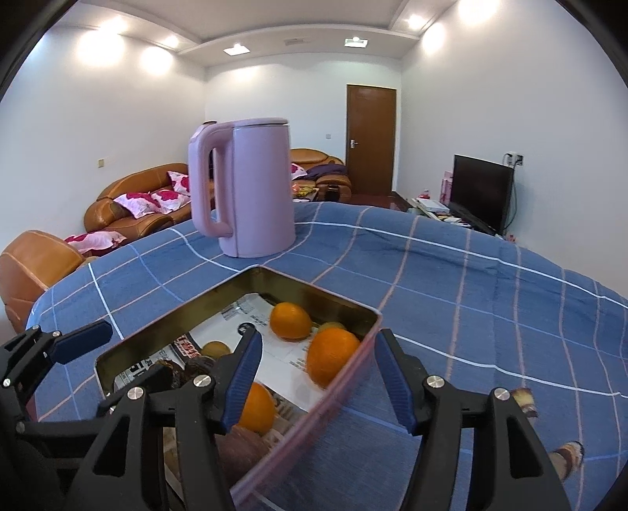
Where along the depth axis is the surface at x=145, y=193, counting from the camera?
186 cm
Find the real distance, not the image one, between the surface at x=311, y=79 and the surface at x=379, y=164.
196 cm
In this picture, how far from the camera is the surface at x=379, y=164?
385 cm
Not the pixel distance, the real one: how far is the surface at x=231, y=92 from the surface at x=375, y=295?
466 cm
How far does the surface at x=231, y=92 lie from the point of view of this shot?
326 cm
